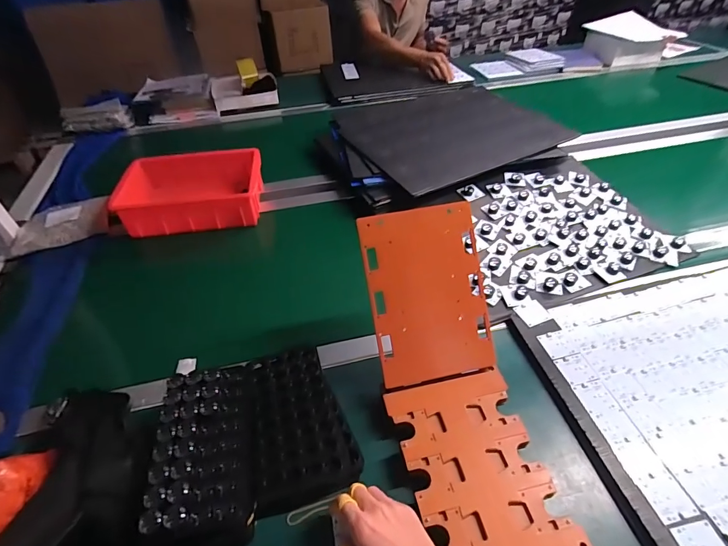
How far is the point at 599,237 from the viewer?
2.546 ft

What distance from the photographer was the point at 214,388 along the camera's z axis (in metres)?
0.519

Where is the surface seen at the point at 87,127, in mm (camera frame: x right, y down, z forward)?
(-775, -407, 1130)

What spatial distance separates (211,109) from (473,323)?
108.5 cm

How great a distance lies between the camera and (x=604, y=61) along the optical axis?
1380 millimetres

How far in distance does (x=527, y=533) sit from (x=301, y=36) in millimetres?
2511

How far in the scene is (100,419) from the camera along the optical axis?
512 millimetres

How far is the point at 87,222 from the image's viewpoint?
0.853 metres

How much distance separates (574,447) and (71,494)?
1.996 ft

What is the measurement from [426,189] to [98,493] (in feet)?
2.284

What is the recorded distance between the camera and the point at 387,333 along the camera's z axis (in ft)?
1.799

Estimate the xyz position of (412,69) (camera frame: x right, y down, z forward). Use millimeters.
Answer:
(162, -676, 1337)

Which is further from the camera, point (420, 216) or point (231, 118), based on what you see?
point (231, 118)

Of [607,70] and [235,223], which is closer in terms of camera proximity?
[235,223]

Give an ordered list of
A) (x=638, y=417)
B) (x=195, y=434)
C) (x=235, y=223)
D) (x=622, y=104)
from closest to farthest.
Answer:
(x=195, y=434), (x=638, y=417), (x=235, y=223), (x=622, y=104)

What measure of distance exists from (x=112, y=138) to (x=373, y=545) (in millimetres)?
1249

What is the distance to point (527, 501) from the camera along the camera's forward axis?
453 millimetres

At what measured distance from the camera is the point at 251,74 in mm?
1281

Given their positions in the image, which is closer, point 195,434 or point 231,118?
point 195,434

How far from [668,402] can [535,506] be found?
0.248 m

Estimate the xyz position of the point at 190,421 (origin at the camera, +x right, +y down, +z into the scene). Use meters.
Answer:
(-0.208, 0.178, 0.482)

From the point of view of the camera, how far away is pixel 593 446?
20.21 inches

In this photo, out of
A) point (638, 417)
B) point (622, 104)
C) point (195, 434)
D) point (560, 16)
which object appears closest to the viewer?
point (195, 434)
